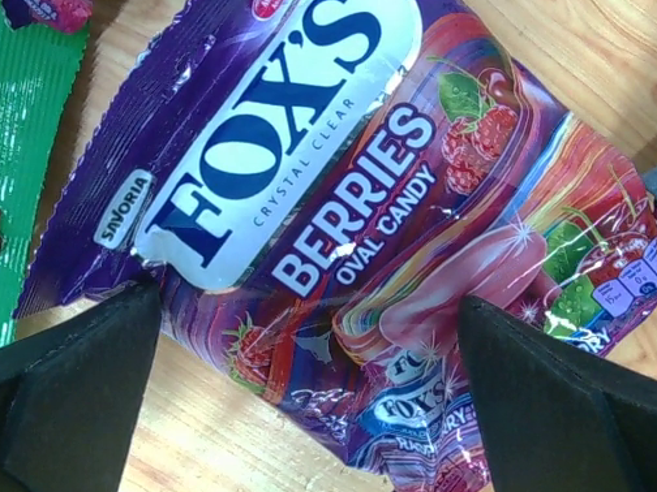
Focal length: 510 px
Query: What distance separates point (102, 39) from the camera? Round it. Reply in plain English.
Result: Depth: 0.14 meters.
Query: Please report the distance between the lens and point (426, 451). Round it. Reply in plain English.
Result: 0.15 meters, roughly.
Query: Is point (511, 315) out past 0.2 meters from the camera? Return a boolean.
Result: false
